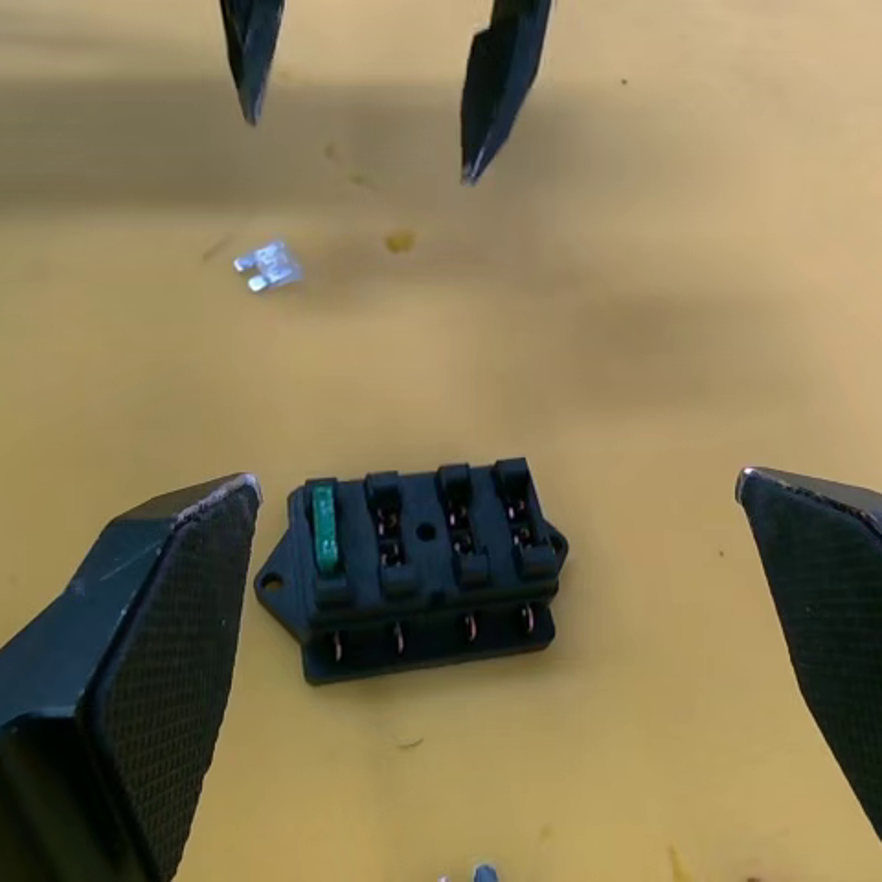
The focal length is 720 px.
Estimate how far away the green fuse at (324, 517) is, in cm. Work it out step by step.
Physical size: about 2.1 cm
Edges: (322, 484), (328, 572)
Size in the image = sqrt((328 - 322)^2 + (572 - 484)^2) = 88 px
Depth = focal length * physical size / size in the image = 720 * 2.1 / 88 = 17.2 cm
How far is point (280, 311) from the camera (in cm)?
23.0
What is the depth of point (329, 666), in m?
0.171
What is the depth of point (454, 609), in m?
0.170
